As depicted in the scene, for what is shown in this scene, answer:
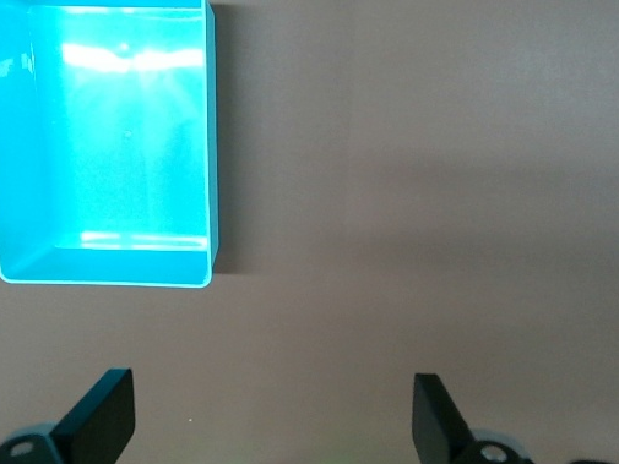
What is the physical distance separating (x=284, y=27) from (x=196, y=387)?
496 mm

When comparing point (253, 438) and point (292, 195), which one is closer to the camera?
point (292, 195)

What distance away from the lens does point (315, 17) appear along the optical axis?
549 millimetres

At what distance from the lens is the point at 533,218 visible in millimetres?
616

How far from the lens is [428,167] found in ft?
1.960

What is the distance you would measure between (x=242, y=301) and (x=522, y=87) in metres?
0.447

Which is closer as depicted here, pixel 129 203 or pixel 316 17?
pixel 316 17

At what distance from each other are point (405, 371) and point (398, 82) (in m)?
0.392

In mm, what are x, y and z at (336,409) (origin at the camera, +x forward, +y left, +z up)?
(688, -39, -255)

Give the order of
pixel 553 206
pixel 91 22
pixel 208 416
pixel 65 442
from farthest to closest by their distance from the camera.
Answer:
pixel 208 416 > pixel 553 206 > pixel 91 22 > pixel 65 442

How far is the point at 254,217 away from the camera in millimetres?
612

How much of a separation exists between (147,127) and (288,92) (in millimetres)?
180

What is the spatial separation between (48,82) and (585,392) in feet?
2.727

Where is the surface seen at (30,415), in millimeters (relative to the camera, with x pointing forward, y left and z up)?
(685, 406, -267)

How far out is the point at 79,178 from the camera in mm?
596

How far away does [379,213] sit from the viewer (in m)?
0.612

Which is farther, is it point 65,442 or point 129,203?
point 129,203

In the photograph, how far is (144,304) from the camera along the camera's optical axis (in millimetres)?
641

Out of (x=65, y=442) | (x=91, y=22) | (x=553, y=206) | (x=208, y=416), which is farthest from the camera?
(x=208, y=416)

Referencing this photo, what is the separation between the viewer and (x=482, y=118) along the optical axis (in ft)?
1.909

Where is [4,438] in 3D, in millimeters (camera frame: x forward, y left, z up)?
(695, 449, -305)

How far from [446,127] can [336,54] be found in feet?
0.532

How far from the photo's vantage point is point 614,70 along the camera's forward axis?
56.9 centimetres
